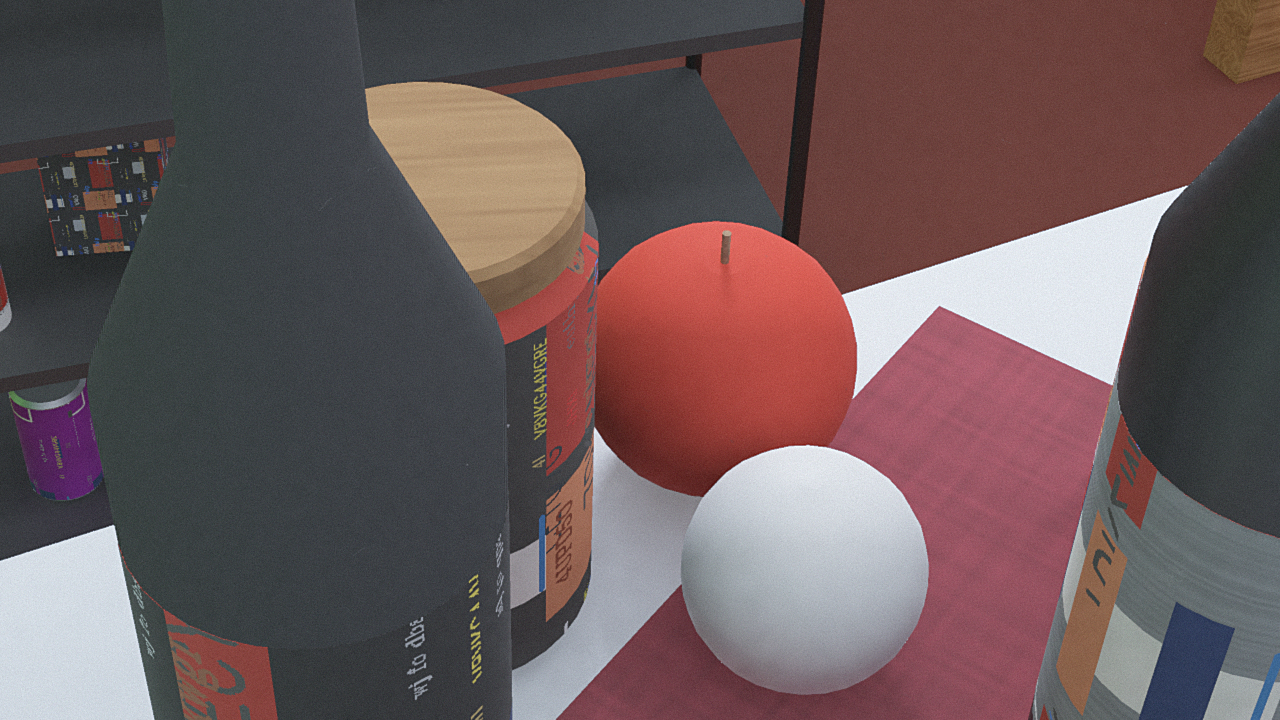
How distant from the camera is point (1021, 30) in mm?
2479

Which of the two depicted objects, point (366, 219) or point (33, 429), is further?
point (33, 429)

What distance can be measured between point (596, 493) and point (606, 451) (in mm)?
18

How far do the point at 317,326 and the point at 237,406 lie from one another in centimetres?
2.0

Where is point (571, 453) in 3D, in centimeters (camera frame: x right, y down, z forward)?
(-1.7, 2.4, 52.4)

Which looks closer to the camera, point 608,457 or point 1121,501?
point 1121,501

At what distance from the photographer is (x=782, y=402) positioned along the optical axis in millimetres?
569

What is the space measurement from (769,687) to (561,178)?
148 mm

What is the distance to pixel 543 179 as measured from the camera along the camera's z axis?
0.49 m

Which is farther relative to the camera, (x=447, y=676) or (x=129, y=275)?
(x=447, y=676)

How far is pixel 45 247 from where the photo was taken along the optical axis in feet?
5.80

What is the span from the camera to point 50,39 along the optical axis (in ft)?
5.27

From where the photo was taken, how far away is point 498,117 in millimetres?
507

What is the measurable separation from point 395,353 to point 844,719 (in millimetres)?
246

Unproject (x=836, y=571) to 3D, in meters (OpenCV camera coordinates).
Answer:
(0.049, 0.053, 0.520)

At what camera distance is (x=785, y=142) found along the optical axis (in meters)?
2.30

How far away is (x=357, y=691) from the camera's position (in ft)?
1.28
